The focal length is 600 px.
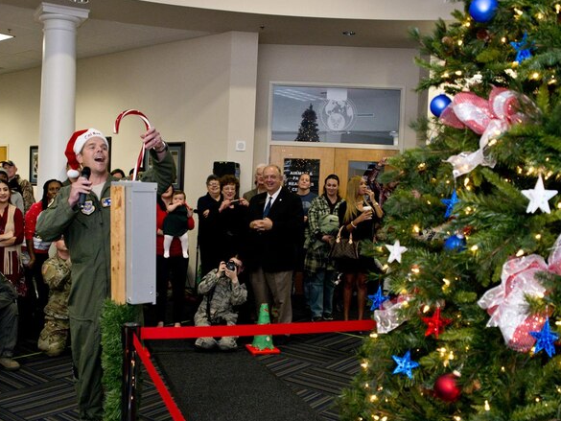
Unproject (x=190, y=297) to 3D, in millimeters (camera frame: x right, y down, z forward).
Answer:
(-1151, 1113, 7534)

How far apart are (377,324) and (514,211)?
530 mm

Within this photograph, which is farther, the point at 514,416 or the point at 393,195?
the point at 393,195

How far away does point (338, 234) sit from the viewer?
615cm

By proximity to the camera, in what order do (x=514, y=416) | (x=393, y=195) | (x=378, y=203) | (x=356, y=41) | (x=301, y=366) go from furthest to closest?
(x=356, y=41) > (x=378, y=203) > (x=301, y=366) > (x=393, y=195) > (x=514, y=416)

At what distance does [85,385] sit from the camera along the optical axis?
303 centimetres

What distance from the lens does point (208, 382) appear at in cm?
437

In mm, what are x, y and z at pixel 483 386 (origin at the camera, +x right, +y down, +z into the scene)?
(489, 427, 1461)

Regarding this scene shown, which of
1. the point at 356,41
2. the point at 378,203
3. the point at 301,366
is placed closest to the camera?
the point at 301,366

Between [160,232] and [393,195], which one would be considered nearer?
[393,195]

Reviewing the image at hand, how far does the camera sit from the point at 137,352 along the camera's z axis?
2396 millimetres

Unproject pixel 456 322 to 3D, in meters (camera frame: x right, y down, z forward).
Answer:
(0.46, 0.29, 1.59)

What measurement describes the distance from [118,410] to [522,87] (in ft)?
7.07

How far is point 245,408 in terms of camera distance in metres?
3.89

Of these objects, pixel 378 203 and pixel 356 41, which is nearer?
pixel 378 203

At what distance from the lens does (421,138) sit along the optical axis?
1.86 m

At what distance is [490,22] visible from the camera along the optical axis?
5.53ft

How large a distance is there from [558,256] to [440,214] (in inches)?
15.9

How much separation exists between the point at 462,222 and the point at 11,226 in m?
4.84

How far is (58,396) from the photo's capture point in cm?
394

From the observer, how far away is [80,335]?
300cm

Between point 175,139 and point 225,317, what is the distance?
4.10 m

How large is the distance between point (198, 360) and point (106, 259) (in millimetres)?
2165
